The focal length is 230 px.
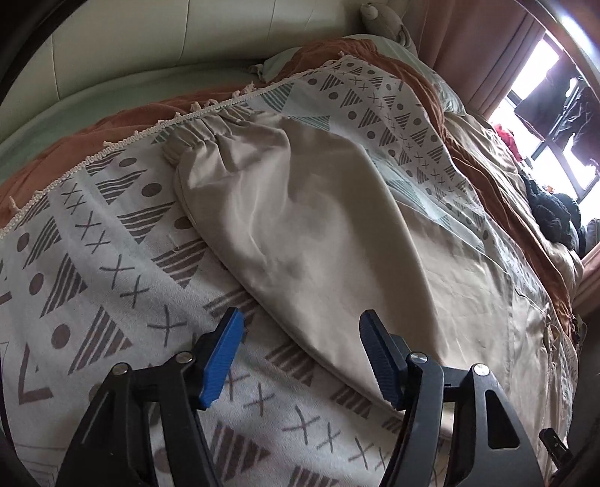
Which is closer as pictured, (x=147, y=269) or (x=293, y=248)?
(x=147, y=269)

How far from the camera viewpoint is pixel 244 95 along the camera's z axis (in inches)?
9.41

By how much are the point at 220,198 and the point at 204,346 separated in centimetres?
9.3

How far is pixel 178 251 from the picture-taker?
0.122m

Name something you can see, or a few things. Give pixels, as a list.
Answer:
- patterned blanket (93, 262)

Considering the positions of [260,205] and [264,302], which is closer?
[264,302]

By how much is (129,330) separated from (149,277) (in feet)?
0.105

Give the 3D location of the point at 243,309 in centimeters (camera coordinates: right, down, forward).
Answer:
(-2.9, 3.0, 12.0)

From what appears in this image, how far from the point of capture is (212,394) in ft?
0.212

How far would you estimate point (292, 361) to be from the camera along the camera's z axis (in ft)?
0.369

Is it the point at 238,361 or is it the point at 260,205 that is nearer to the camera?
the point at 238,361

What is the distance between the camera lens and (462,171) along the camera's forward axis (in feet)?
1.359

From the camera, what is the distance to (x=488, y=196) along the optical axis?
0.412 m

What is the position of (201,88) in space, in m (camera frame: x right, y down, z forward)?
(-0.148, -0.254, 0.265)

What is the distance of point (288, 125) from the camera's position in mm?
227

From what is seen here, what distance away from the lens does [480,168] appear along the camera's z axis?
1.403 ft

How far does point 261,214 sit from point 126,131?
0.173 meters
